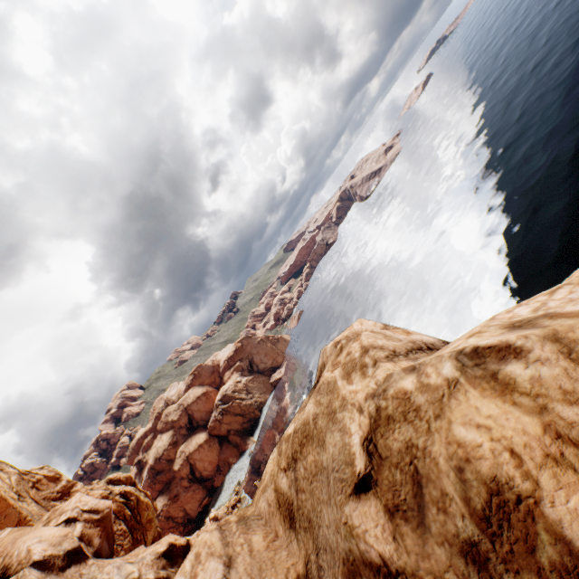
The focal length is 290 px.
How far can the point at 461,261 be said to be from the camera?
51.2m

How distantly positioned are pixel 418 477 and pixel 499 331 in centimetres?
134

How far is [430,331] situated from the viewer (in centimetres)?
4816

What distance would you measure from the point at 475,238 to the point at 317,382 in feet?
188

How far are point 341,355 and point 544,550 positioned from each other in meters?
3.12

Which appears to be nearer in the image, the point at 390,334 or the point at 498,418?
the point at 498,418

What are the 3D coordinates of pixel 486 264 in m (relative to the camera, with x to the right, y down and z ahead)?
(30.82, -3.90, 45.34)

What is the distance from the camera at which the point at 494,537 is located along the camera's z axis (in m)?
1.76

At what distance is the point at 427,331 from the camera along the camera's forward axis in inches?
1921

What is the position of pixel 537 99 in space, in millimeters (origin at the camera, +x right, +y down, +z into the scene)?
(50504, -38545, 58875)

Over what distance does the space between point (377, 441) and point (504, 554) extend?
1.17 m

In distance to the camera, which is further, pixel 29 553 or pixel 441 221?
pixel 441 221

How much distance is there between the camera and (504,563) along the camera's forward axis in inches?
66.7

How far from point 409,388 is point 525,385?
0.98m

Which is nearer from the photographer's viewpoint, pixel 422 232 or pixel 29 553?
pixel 29 553

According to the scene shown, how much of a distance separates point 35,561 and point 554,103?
8208cm

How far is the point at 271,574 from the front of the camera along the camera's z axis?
3547 millimetres

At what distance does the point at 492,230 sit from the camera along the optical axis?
48.6m

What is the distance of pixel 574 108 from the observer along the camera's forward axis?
4784 cm

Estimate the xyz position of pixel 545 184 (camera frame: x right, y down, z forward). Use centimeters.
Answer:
(3876, -1598, 4391)

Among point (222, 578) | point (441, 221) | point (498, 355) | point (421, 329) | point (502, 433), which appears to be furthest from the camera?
point (441, 221)

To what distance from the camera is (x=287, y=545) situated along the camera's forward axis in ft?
12.9

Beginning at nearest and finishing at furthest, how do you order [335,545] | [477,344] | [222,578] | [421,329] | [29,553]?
[477,344], [335,545], [222,578], [29,553], [421,329]
